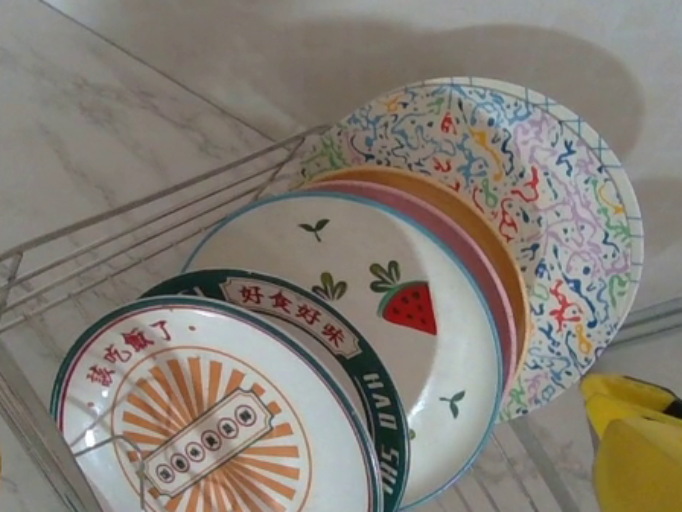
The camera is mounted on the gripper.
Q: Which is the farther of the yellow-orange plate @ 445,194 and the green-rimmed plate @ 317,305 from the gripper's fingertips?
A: the yellow-orange plate
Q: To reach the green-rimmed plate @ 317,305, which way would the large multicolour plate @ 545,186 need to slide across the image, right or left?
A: left
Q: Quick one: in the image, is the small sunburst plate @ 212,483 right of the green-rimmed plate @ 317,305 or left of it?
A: left
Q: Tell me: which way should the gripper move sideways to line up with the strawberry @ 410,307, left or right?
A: right
